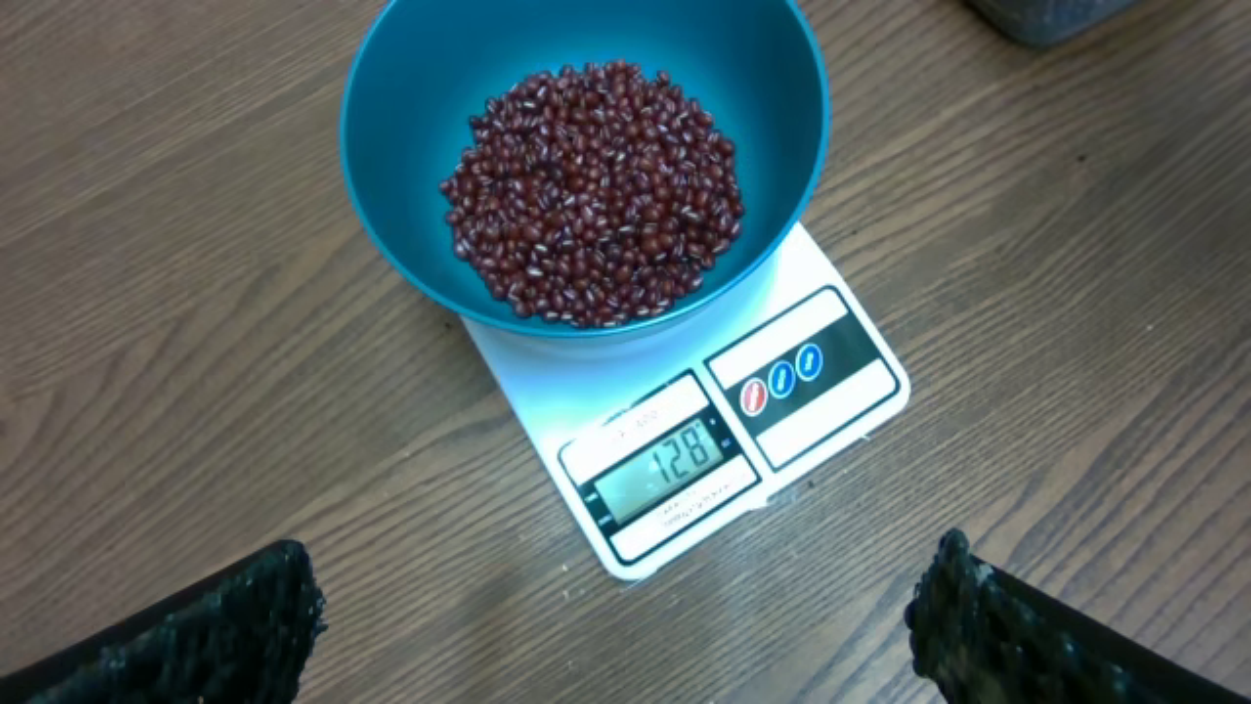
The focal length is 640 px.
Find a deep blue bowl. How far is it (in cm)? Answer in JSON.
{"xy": [450, 51], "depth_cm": 25.7}
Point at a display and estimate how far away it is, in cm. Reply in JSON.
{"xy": [685, 452], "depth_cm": 26.5}
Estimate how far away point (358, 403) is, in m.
0.295
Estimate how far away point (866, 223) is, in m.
0.309
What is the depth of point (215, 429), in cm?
29.5
